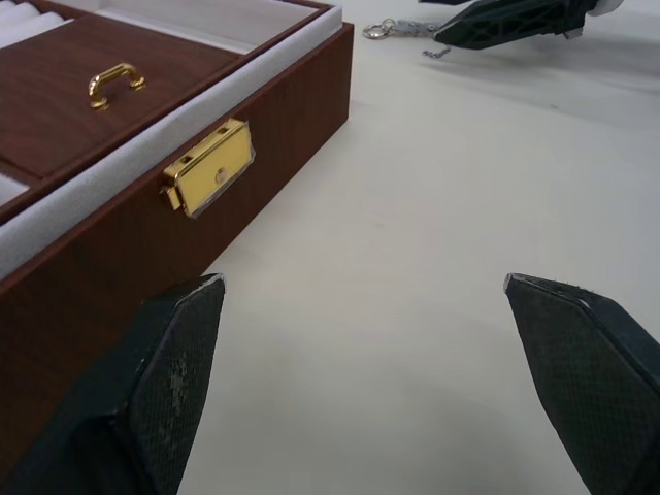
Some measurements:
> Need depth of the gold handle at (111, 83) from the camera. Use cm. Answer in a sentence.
From the lens, the gold handle at (111, 83) is about 12.9 cm away.
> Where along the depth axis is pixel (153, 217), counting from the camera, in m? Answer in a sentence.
The camera is separated from pixel (153, 217) by 0.118 m.
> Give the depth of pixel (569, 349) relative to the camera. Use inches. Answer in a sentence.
Pixel (569, 349) appears at a camera distance of 2.9 in.
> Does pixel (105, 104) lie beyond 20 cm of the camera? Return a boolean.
false
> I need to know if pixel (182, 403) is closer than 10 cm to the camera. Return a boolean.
true
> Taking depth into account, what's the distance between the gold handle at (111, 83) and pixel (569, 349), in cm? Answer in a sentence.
The distance separating the gold handle at (111, 83) and pixel (569, 349) is roughly 14.6 cm.
